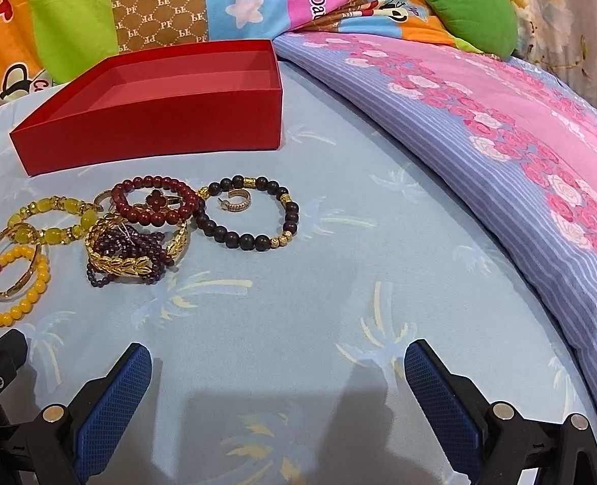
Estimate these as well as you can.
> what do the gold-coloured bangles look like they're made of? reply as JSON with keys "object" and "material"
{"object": "gold-coloured bangles", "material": "metal"}
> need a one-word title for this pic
Jewelry
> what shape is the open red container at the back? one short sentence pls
It's a shallow rectangular box.
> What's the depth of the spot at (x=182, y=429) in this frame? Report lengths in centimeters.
10 centimetres
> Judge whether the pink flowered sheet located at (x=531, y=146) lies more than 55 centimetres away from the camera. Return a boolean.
False
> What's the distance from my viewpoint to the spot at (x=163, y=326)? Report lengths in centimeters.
13 centimetres
